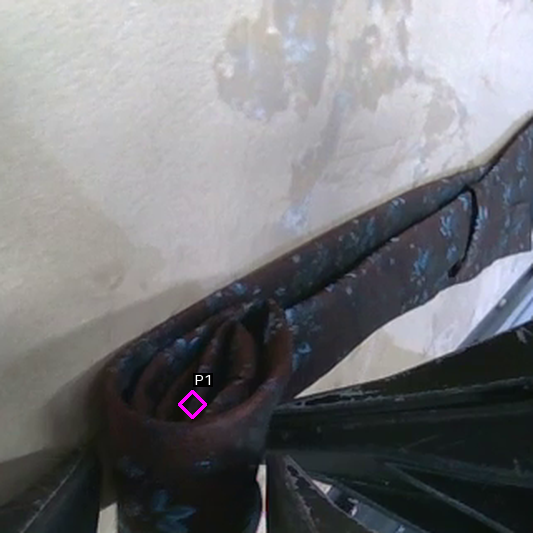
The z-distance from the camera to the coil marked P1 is 14.5 centimeters.
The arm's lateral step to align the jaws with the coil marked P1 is 0.3 centimeters right.
